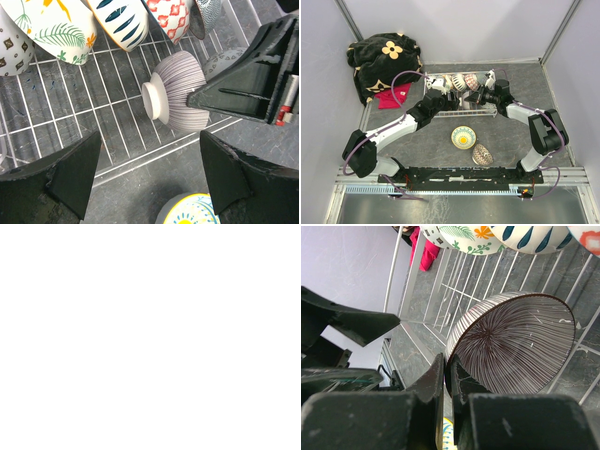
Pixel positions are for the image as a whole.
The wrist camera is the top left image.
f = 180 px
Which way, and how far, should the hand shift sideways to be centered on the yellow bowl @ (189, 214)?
2.4 in to the right

